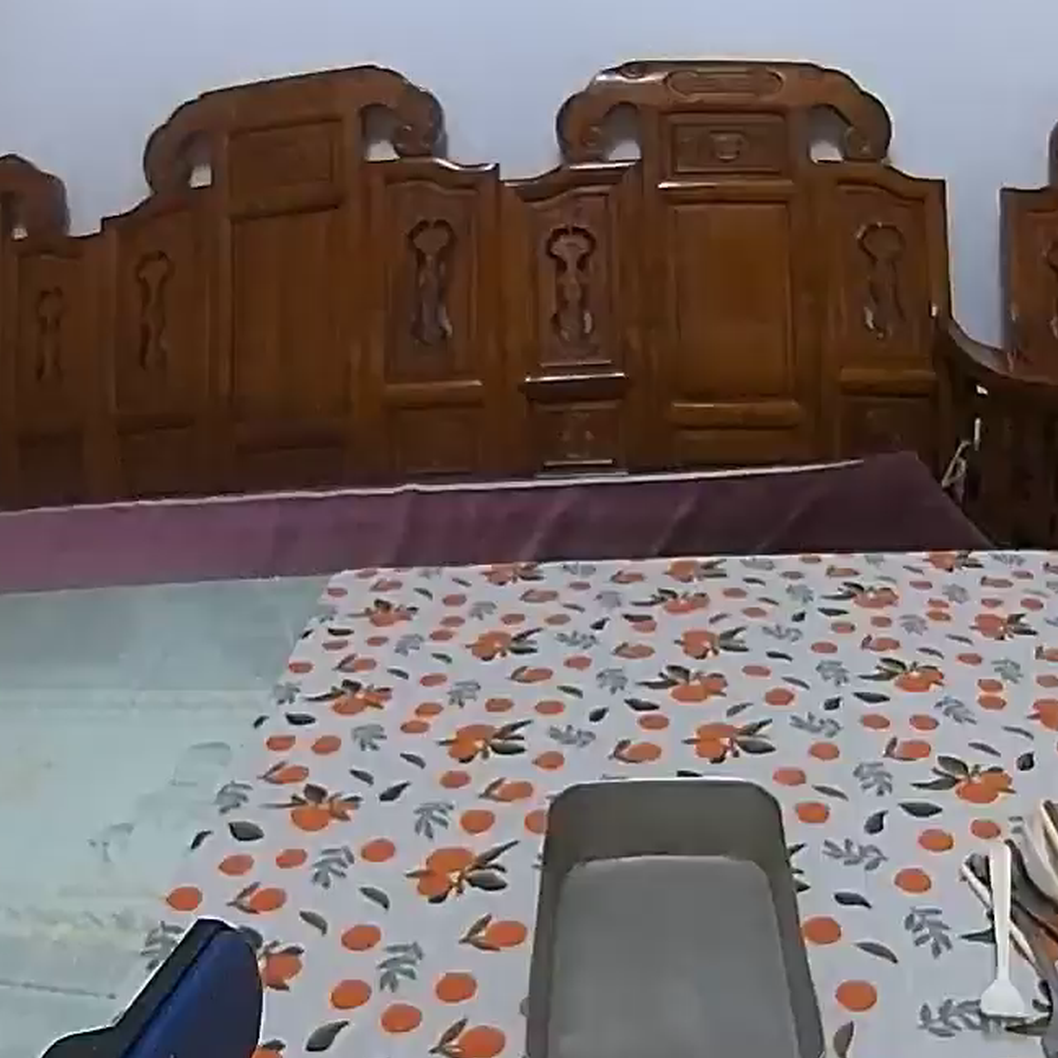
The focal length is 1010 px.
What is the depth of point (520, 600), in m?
0.873
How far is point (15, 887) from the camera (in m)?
0.528
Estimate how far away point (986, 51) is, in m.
1.393
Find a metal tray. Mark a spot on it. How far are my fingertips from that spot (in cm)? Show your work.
Where the fingertips would meet: at (664, 902), depth ≈ 13.1 cm
Metal tray: at (671, 1022), depth ≈ 45.5 cm
Ahead = object depth − fingertip depth = 45.5 − 13.1 = 32.4 cm
Right of the fingertips ≈ 0.3 cm
Down from the fingertips ≈ 14.7 cm
Straight-line distance = √(ahead² + right² + down²) = √(32.4² + 0.3² + 14.7²) = 35.6 cm
